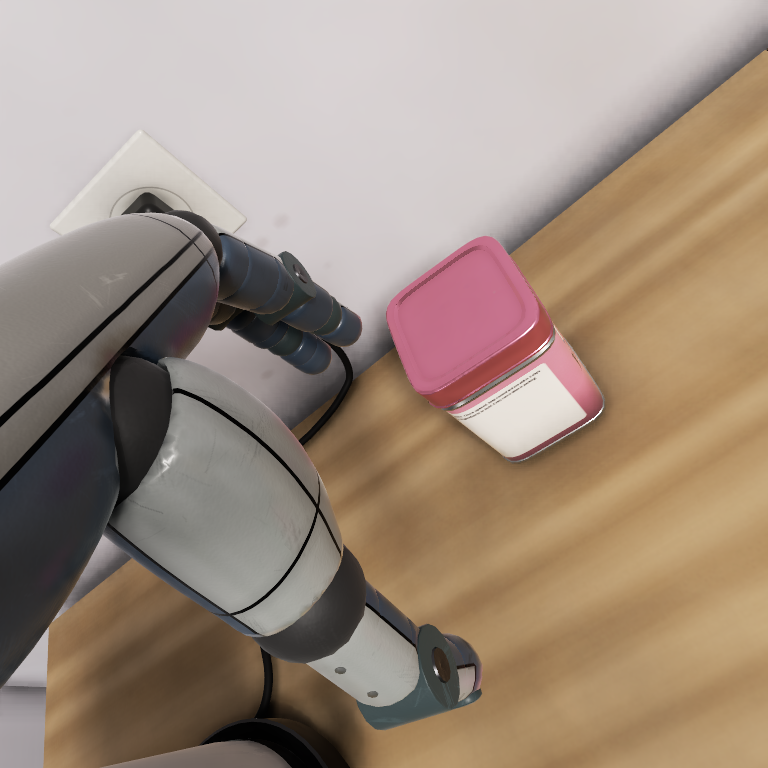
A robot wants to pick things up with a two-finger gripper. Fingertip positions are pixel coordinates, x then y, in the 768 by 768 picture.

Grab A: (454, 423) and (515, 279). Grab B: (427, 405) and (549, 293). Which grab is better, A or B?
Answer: B

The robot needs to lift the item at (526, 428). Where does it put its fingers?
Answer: [[425, 402], [549, 293]]

